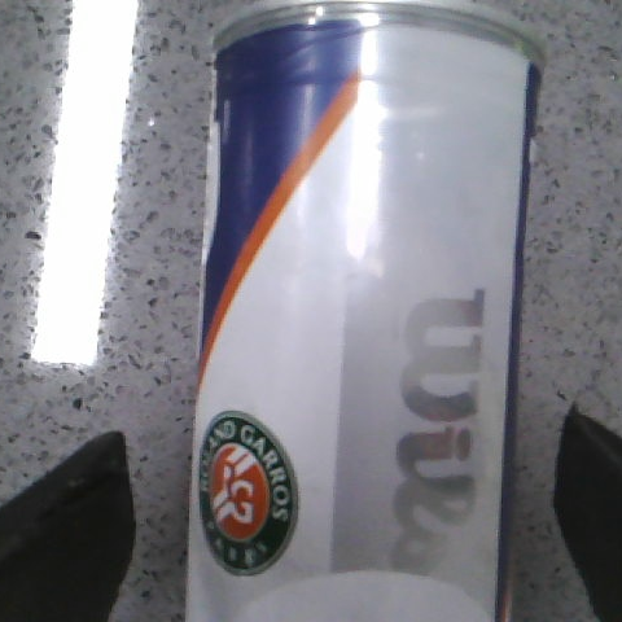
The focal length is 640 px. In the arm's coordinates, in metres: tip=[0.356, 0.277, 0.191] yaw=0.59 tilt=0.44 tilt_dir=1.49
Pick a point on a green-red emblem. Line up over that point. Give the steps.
Green-red emblem: pixel (248, 493)
Where the gripper would land: (349, 471)
Gap right in the image ≈ -0.019 m
Gap up in the image ≈ 0.002 m
Image right, in the arm's axes = (cos(yaw), sin(yaw)) = (cos(0.59), sin(0.59)) = (0.831, 0.556)
Image up, in the arm's axes = (-sin(yaw), cos(yaw)) = (-0.556, 0.831)
Move = gap right × image right + gap up × image up = -0.019 × (0.831, 0.556) + 0.002 × (-0.556, 0.831) = (-0.017, -0.009) m
New position = tip + move = (0.356, 0.277) + (-0.017, -0.009) = (0.339, 0.268) m
Distance to move = √((-0.017)² + (-0.009)²) = 0.019 m
Lined up before the move (within 0.02 m)? 0.019 < 0.02, so yes
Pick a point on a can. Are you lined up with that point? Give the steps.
Can: pixel (362, 258)
Where the gripper would land: (349, 471)
Gap right in the image ≈ -0.003 m
Gap up in the image ≈ 0.038 m
Image right, in the arm's axes = (cos(yaw), sin(yaw)) = (cos(0.59), sin(0.59)) = (0.831, 0.556)
Image up, in the arm's axes = (-sin(yaw), cos(yaw)) = (-0.556, 0.831)
Move = gap right × image right + gap up × image up = -0.003 × (0.831, 0.556) + 0.038 × (-0.556, 0.831) = (-0.024, 0.030) m
New position = tip + move = (0.356, 0.277) + (-0.024, 0.030) = (0.332, 0.307) m
Distance to move = √((-0.024)² + 0.030²) = 0.038 m
Lined up (within 0.02 m)? 0.038 ≥ 0.02, so no
